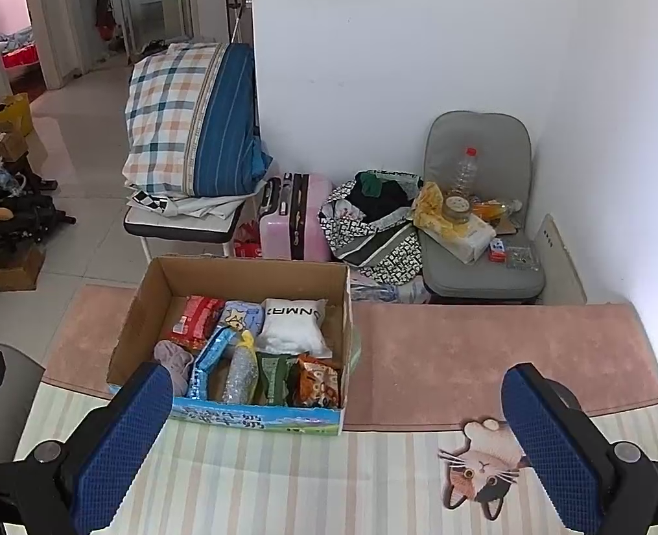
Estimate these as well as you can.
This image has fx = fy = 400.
Input: Does the cat-shaped mat at pixel (478, 466) lie farther from the camera than point (37, 130)?
Output: No.
Input: Of the two, point (324, 31) and point (282, 495), which is closest to the camera?
Output: Point (282, 495) sits closer.
Input: How far is point (79, 317) from me, looking through this camera? Use m. Round it.
Output: 0.68 m, roughly.
Input: Can you estimate how far point (86, 27) is from the cat-shaped mat at pixel (478, 466)? Use m. Round it.
Output: Just about 5.74 m.
Input: Pick the farther one: point (594, 182) or point (273, 267).
Output: It's point (594, 182).
